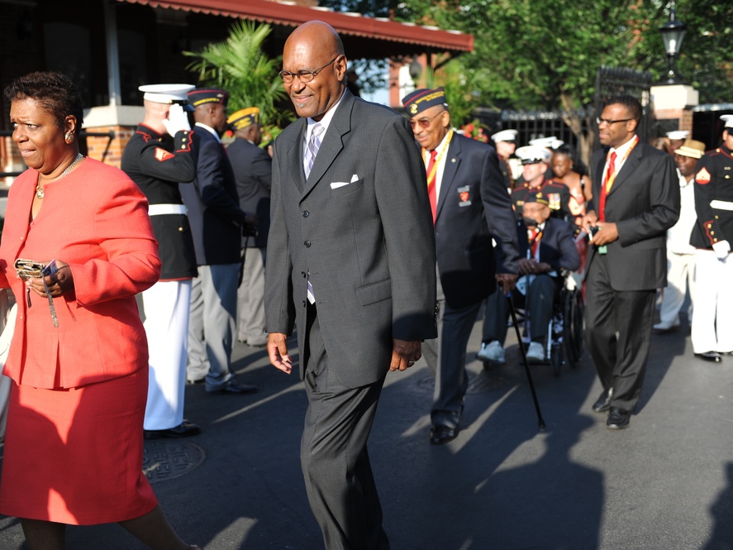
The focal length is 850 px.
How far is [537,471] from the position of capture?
5.03 meters

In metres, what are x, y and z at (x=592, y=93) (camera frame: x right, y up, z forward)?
(5.51, 4.40, 20.69)

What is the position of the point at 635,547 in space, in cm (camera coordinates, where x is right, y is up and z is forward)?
(127, -129, 403)

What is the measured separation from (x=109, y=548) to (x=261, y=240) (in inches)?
175

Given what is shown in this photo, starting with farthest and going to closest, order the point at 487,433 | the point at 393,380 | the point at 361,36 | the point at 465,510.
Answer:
the point at 361,36, the point at 393,380, the point at 487,433, the point at 465,510

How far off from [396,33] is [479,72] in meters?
5.27

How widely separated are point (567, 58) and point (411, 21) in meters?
5.51

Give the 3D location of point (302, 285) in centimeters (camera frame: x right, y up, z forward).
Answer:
(-26, -4, 341)

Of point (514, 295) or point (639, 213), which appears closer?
point (639, 213)

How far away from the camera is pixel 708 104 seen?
24436 millimetres

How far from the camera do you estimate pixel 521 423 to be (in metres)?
5.97

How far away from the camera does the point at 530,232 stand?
8.02 m

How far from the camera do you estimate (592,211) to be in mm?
6056

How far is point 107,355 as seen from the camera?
3.12 metres

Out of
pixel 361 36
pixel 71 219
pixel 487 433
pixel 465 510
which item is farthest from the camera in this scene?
pixel 361 36

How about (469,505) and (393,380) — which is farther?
(393,380)

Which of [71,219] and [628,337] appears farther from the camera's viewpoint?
[628,337]

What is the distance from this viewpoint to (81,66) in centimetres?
1452

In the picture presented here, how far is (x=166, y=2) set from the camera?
40.0 ft

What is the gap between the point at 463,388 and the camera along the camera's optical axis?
5.61 meters

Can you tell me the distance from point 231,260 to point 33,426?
3.77 m

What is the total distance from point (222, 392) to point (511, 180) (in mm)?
6969

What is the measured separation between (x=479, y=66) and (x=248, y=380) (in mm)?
16889
